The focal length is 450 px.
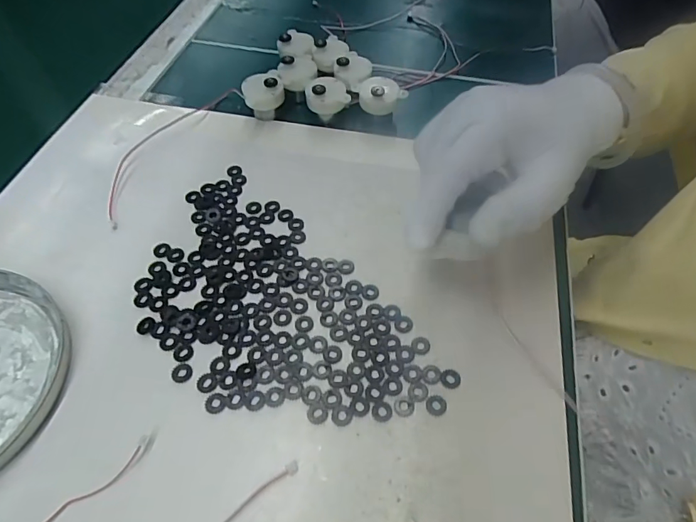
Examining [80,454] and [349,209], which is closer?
[80,454]

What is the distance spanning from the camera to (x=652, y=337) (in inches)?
8.98

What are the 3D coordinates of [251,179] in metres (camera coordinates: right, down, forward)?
(-0.070, -0.060, 0.328)

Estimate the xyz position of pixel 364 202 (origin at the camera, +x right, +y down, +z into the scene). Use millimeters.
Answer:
(12, -41, 313)

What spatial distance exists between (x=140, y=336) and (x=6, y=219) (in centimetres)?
13.2

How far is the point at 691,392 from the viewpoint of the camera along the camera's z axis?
8.23 inches

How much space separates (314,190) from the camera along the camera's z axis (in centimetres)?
32.0

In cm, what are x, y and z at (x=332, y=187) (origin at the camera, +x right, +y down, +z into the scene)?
(-1.1, -5.3, 32.0)

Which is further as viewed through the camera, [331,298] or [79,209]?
[79,209]

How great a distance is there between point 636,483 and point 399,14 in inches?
17.75

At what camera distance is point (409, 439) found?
0.740 ft

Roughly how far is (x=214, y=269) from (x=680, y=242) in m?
0.26

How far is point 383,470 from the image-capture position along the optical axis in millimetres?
219

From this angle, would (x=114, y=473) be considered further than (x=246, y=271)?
No

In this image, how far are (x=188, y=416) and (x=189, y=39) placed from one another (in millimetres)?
357

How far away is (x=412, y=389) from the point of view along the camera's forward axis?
239 millimetres

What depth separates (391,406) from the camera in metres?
0.23

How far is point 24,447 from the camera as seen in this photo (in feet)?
0.75

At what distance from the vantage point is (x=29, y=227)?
301 mm

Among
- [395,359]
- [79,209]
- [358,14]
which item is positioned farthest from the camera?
[358,14]

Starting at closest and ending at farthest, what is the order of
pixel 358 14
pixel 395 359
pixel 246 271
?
pixel 395 359 < pixel 246 271 < pixel 358 14

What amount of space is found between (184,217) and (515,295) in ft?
0.73

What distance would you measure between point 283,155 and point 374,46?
6.91 inches
